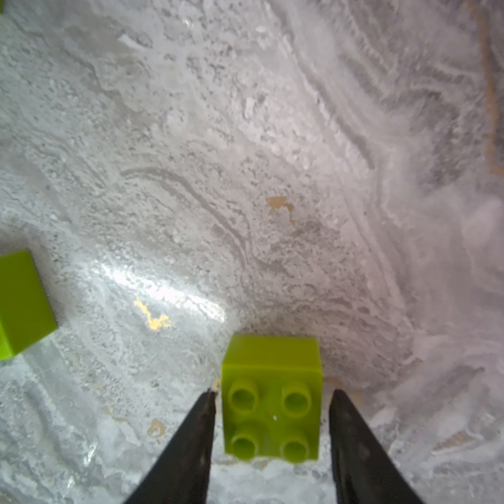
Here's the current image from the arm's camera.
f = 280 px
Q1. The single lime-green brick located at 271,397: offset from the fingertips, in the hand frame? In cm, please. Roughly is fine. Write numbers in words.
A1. right by zero centimetres, up by one centimetre and back by zero centimetres

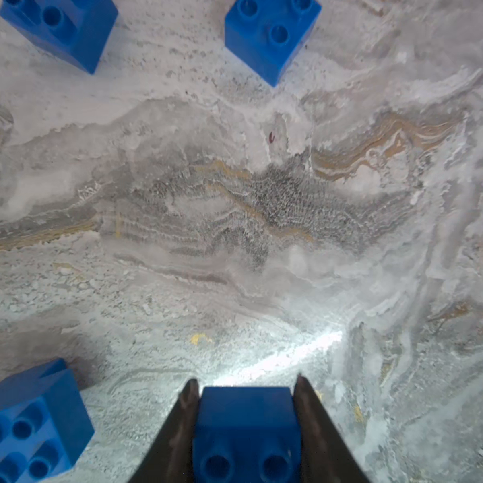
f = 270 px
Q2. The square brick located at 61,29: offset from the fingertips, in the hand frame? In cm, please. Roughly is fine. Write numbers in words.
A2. left by eight centimetres, up by eleven centimetres and forward by seven centimetres

